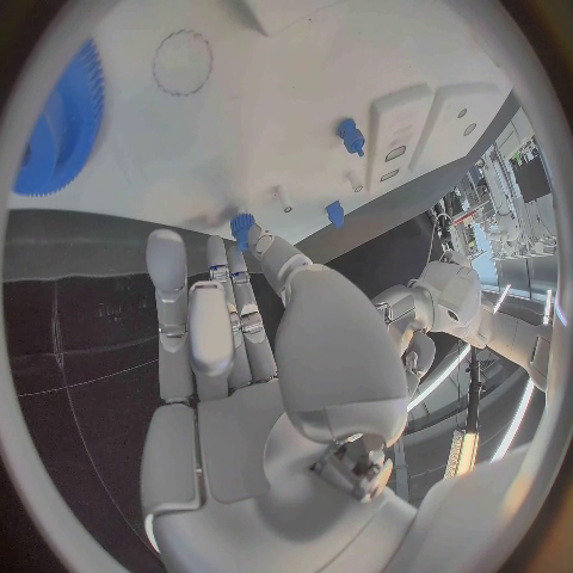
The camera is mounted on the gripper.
From the camera, how far is the spot at <193, 192>?
9.6 cm

How far apart, point to point, are the spot at <193, 192> and the spot at <324, 189>?
12.5 cm

In terms of depth, which comes first from the camera: the spot at <322, 174> or the spot at <238, 117>?
The spot at <238, 117>

